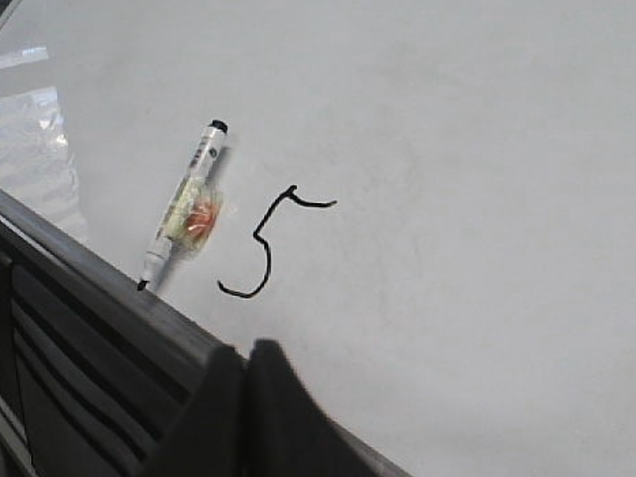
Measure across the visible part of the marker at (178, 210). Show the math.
Actual span ≈ 13.3 cm
Opposite edges: (141, 289), (221, 122)
Span in pixels = √((221 − 141)² + (289 − 122)²) = 185 px
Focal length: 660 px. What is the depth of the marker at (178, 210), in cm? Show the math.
Depth = focal length × actual span ÷ span in pixels = 660 × 13.3 ÷ 185 = 47.4 cm
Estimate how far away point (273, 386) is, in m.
0.096
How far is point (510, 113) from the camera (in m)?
0.360
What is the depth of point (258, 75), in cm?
51.0
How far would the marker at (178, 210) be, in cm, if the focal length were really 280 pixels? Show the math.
Depth = focal length × actual span ÷ span in pixels = 280 × 13.3 ÷ 185 = 20.1 cm
